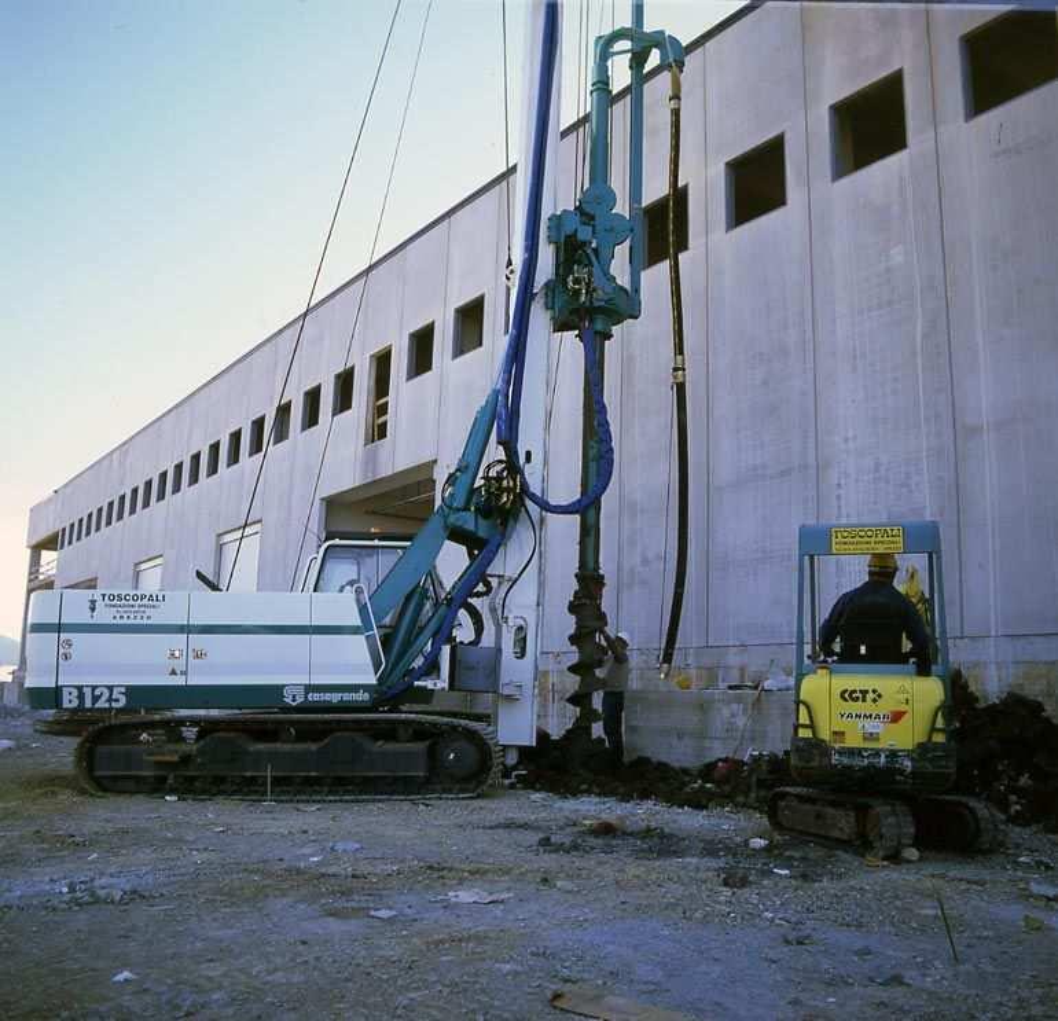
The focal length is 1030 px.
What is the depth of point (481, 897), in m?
4.996
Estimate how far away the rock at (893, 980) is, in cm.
370.7
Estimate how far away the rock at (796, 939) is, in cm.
425.4
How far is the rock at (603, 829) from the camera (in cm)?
719.9
